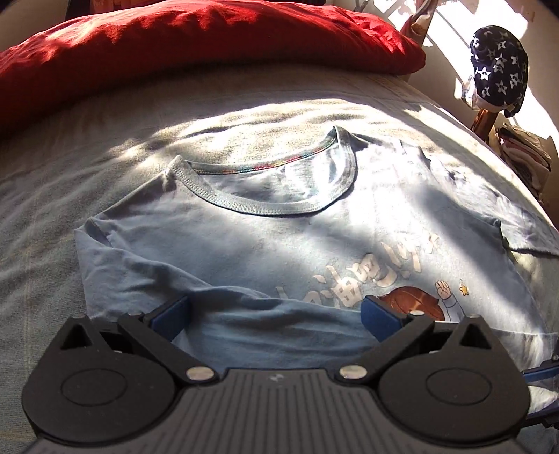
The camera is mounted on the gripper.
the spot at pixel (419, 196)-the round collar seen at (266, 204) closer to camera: The round collar seen at (266, 204).
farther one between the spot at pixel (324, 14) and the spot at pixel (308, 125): The spot at pixel (324, 14).
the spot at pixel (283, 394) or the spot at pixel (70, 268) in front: The spot at pixel (283, 394).
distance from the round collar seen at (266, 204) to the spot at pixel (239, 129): 12.8 centimetres.
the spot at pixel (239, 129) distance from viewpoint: 28.1 centimetres.
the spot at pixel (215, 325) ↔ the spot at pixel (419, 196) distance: 23.4 centimetres.
